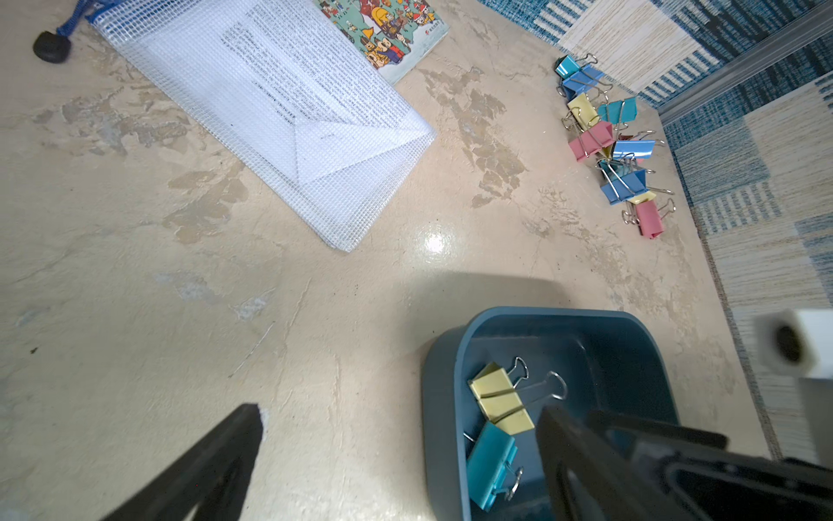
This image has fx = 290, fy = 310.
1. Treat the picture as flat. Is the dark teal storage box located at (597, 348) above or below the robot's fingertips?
Above
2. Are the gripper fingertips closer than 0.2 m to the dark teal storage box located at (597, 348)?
No
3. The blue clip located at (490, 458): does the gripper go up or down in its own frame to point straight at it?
down
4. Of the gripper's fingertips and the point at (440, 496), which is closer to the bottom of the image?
The point at (440, 496)
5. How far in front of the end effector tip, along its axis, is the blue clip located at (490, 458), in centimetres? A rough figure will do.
7
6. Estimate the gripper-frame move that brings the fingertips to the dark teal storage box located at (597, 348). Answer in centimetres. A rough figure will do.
21 to the right; 14 down; 18 forward
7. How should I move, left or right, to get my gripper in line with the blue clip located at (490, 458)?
right
